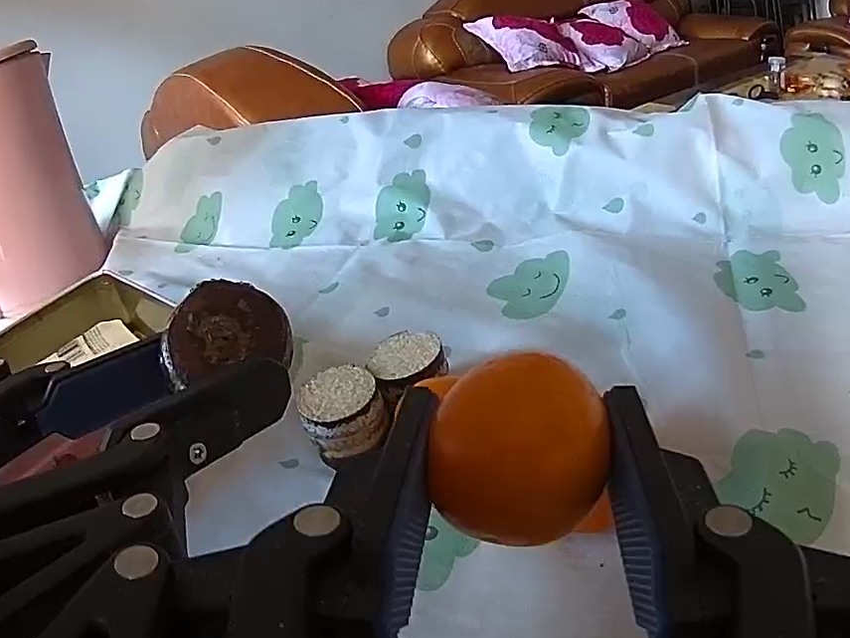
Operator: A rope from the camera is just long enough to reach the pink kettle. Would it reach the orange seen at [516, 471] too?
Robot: yes
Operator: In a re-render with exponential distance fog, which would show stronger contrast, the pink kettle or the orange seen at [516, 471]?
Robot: the orange
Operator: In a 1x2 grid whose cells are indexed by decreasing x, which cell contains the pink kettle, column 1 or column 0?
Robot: column 1
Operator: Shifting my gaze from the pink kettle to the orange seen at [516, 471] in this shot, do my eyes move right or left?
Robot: right
